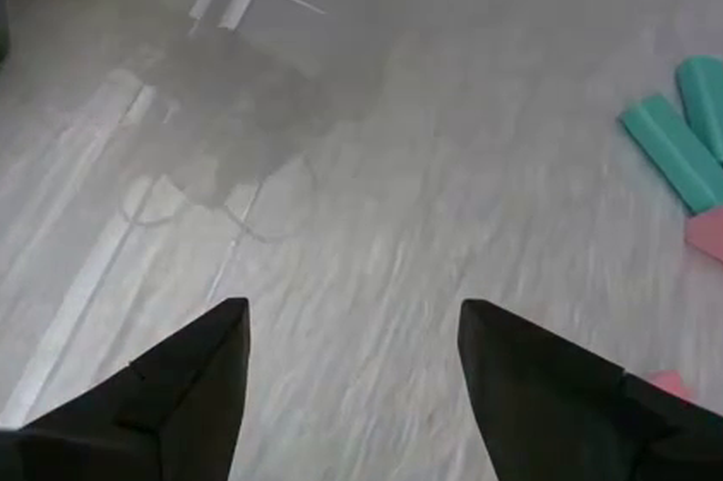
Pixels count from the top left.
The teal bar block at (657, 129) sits 295 millimetres from the camera.
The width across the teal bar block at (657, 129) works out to 25 millimetres.
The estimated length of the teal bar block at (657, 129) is 66 millimetres.
